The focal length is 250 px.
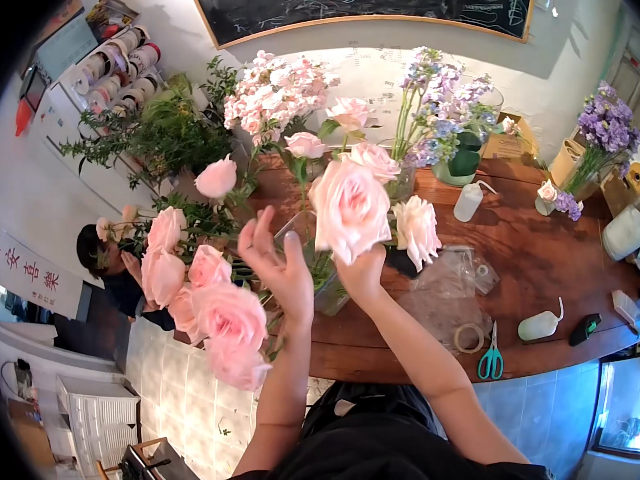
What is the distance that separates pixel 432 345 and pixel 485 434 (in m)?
0.164

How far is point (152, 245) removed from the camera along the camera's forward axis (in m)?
0.300

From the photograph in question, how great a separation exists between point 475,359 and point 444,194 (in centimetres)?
59.4

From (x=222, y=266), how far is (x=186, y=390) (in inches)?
77.29

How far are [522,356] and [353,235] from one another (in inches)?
27.14

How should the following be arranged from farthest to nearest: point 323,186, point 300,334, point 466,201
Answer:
1. point 466,201
2. point 300,334
3. point 323,186

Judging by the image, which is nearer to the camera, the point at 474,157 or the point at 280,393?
the point at 280,393

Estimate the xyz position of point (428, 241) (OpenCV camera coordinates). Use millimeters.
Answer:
(128, 1, 274)

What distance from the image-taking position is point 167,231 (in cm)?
29.4

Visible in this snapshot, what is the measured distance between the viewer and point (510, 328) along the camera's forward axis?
1.794 feet

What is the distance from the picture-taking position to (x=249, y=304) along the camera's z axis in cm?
20.4

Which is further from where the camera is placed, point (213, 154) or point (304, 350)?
point (213, 154)

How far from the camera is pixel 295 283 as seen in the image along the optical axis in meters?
0.294

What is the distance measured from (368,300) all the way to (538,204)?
871 millimetres

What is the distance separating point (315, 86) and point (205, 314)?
682 mm

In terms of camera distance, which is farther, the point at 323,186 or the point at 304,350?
the point at 304,350

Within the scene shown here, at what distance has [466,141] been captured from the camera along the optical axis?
0.642 m

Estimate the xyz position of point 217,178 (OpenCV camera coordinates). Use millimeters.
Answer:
(-137, -82, 302)

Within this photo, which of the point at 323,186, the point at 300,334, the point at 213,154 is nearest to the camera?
the point at 323,186

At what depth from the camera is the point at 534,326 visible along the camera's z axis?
0.440 m

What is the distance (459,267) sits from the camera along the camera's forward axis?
65.9 centimetres

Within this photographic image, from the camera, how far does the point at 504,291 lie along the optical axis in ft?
1.981

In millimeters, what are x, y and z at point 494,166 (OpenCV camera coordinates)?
(713, -321, 805)
